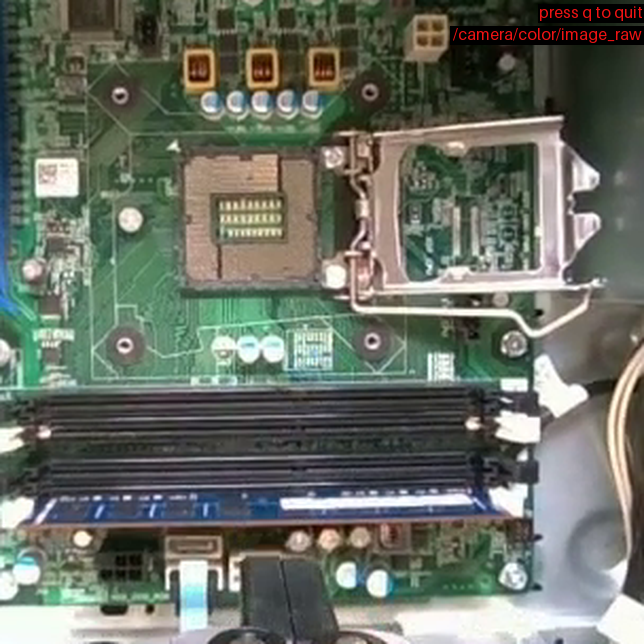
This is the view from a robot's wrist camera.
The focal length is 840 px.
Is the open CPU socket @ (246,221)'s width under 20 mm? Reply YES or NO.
NO
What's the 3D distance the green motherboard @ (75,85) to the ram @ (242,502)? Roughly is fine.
132 mm
